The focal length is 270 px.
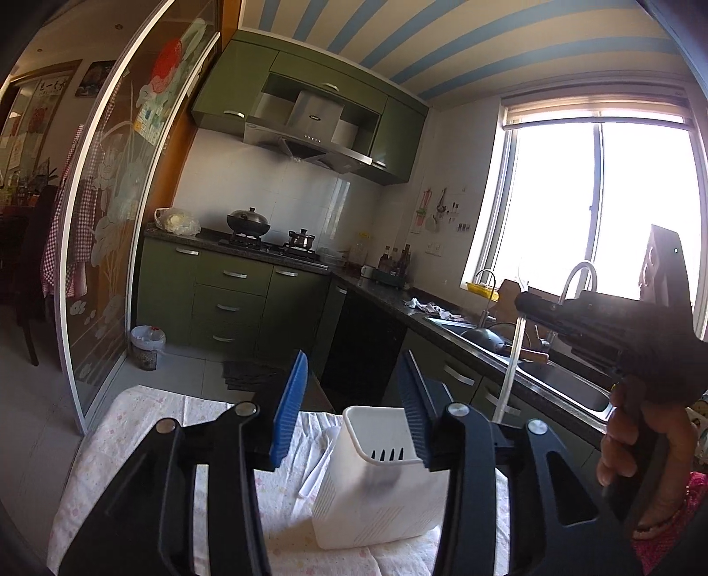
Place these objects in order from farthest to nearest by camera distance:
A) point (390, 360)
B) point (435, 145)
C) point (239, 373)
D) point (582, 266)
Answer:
point (435, 145) > point (239, 373) > point (390, 360) > point (582, 266)

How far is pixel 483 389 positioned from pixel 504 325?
1.803 ft

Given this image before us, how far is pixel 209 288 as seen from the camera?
5.020 ft

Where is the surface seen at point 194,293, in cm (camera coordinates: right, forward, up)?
(-97.5, 150.1, -1.6)

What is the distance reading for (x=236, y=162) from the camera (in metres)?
1.847

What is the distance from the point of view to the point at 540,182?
1.222 metres

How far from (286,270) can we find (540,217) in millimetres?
1588

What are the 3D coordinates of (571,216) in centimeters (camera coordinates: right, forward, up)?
(115.4, 104.0, 39.3)

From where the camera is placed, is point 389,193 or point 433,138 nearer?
point 433,138

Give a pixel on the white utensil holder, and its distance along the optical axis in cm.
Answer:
(376,479), 14.6 cm

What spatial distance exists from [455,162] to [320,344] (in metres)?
1.615

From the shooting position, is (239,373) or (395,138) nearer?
(239,373)

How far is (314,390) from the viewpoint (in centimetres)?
172.2

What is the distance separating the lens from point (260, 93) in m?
1.555

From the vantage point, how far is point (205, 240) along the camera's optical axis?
1.514 m

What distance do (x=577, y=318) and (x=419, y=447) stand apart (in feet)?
0.499

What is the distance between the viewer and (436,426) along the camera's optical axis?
0.226 feet

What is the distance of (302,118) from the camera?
5.503 feet
